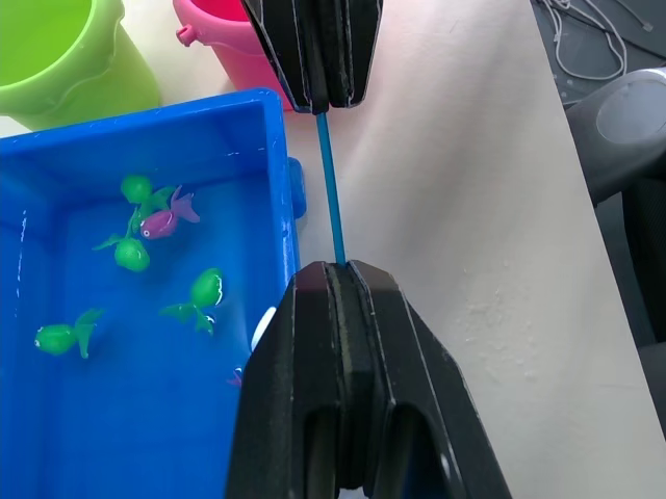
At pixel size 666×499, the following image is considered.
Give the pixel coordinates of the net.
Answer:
(330,187)

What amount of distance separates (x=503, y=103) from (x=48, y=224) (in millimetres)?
321

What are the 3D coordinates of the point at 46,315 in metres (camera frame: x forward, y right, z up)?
(0.250, -0.175, -0.040)

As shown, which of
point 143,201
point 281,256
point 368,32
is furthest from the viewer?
point 143,201

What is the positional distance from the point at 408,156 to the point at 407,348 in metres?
0.24

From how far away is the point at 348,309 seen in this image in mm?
70

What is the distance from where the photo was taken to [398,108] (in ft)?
0.98

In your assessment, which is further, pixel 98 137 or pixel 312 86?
pixel 98 137

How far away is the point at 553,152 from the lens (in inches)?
10.73

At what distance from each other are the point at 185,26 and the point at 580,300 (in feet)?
0.91

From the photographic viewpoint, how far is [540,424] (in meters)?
0.23

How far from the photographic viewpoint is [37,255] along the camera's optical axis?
0.26m

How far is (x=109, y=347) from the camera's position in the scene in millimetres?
248

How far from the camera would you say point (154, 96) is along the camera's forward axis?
302 mm

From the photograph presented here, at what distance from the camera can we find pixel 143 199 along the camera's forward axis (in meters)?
0.26

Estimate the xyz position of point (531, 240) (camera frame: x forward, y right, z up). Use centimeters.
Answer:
(25.6, 12.6, 0.6)

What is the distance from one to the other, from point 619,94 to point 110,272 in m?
0.43

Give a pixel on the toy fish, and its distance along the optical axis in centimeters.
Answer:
[206, 288], 23.7 centimeters
